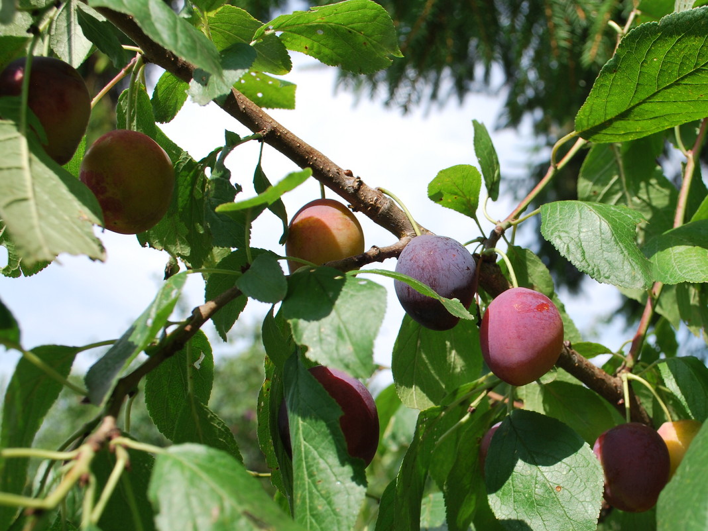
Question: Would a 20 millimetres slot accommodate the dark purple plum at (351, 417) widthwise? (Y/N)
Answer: N

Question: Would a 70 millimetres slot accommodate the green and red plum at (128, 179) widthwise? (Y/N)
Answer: Y

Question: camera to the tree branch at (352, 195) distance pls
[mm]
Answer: approx. 384 millimetres

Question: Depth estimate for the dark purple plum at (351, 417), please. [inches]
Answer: approx. 13.3 inches

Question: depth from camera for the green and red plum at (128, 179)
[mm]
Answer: approx. 349 millimetres

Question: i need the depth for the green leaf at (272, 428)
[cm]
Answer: approx. 34.2 centimetres

